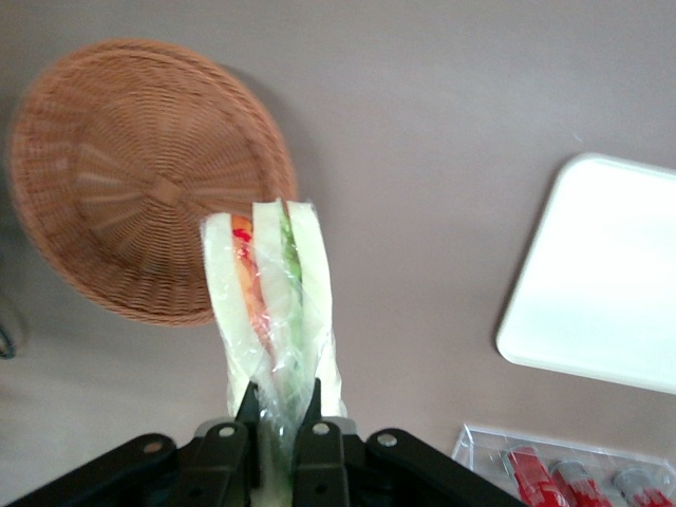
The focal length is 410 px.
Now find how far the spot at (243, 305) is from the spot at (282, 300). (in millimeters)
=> 13 mm
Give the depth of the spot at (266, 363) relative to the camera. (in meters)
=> 0.129 m
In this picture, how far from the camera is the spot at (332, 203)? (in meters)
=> 0.470 m
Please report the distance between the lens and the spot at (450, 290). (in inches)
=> 19.9 in
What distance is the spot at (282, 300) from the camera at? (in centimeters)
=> 12.9 cm
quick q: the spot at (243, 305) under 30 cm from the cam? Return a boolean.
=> true
